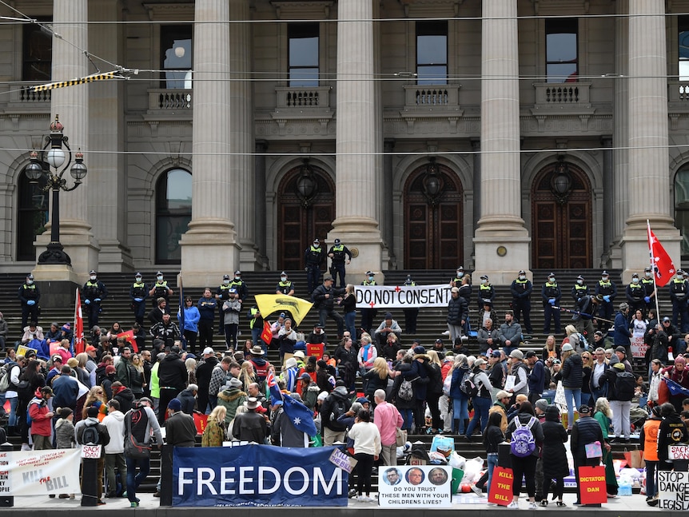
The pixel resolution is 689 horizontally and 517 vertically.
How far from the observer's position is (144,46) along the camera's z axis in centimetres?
4719

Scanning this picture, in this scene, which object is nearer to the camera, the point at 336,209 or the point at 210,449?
the point at 210,449

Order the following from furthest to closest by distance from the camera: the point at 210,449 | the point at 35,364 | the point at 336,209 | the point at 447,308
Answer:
the point at 336,209 → the point at 447,308 → the point at 35,364 → the point at 210,449

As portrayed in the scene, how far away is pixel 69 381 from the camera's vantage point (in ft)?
79.9

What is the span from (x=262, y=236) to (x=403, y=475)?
85.5ft

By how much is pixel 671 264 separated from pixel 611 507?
42.8 ft

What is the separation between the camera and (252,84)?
152 ft

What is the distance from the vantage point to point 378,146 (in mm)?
44938

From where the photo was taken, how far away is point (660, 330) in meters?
29.3

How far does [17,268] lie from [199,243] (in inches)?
381

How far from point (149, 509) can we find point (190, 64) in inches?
1116

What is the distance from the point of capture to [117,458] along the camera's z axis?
2255cm

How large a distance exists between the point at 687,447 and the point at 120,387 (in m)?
9.56

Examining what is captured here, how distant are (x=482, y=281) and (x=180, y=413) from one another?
13.2 m

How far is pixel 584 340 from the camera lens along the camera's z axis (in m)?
30.3

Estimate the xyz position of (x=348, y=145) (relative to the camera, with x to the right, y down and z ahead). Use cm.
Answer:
(13, -325, 3947)

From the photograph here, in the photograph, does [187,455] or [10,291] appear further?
[10,291]

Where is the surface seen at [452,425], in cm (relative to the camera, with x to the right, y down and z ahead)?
(205, 316, 2602)

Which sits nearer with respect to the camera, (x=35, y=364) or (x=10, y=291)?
(x=35, y=364)

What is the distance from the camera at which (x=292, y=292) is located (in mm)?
32781

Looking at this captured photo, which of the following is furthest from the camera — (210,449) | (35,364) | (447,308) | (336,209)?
(336,209)

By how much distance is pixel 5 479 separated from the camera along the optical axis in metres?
21.8

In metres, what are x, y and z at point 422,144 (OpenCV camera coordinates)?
(2.63, -3.86, 46.50)
